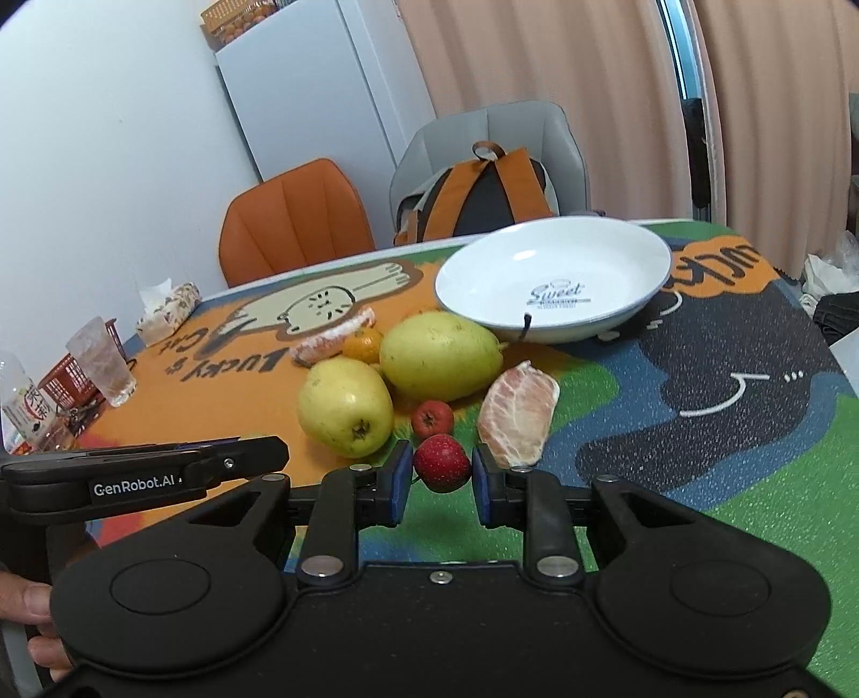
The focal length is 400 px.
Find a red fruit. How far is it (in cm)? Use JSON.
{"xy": [443, 464], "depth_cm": 12.2}
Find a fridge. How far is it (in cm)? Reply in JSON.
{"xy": [326, 78], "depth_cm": 93.4}
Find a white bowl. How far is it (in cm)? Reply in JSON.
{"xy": [580, 275], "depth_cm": 35.2}
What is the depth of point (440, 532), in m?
0.20
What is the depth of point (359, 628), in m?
0.04
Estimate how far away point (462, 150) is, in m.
0.84
